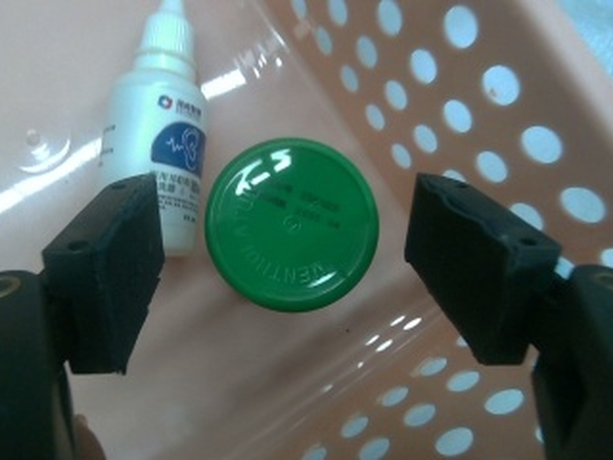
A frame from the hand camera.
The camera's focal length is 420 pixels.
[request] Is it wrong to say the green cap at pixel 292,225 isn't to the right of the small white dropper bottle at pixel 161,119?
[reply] yes
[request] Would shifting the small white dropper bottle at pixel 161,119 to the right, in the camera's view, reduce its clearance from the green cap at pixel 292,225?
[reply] yes
